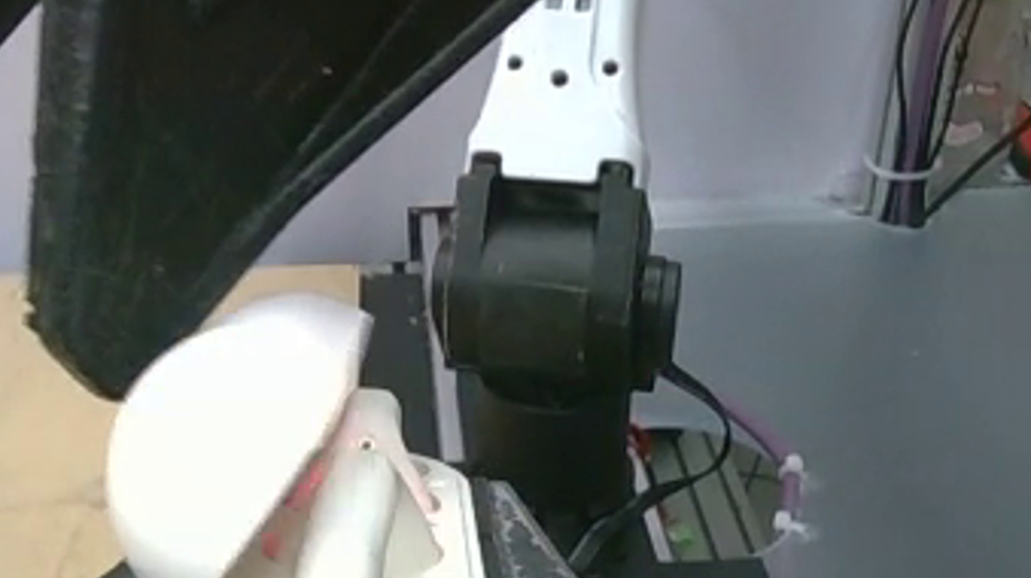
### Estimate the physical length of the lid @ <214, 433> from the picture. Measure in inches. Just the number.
1.1

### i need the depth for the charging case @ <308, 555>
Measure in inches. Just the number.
3.5

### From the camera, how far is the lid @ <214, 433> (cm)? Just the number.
9.2

